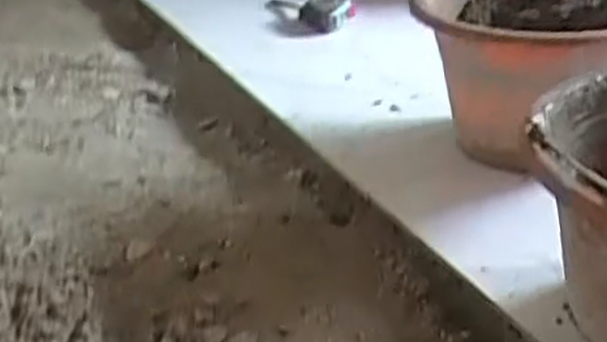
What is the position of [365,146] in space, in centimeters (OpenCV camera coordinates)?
(7.1, -2.8, 94.9)

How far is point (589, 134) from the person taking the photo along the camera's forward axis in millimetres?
669

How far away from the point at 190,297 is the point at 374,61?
60.6 centimetres

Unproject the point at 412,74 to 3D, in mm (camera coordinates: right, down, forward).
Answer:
(170, -151, 1287)

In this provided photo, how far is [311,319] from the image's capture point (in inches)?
29.17

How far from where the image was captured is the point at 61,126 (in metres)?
1.161

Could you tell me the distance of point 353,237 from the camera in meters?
0.837

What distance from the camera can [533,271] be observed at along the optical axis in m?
0.715

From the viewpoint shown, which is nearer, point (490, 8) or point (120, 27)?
point (490, 8)

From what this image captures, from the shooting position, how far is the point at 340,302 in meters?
0.756

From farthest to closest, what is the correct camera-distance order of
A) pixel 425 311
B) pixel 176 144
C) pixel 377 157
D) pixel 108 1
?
pixel 108 1 → pixel 176 144 → pixel 377 157 → pixel 425 311

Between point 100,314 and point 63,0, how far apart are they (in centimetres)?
99.4

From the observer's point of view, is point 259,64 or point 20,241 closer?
point 20,241

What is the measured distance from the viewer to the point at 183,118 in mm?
1187

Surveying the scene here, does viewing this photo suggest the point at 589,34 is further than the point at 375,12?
No

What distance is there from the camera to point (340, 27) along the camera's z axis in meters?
1.302

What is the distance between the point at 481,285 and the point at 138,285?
32.6 cm

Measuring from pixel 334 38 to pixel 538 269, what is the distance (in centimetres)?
65.4

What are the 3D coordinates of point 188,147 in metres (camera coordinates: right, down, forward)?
(-0.145, -0.030, 1.071)

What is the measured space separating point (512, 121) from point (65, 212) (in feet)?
1.630

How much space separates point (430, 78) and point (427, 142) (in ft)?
1.204

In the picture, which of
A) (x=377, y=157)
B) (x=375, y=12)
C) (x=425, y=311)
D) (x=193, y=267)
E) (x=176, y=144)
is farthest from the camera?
(x=375, y=12)

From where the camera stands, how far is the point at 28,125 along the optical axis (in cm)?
112.3
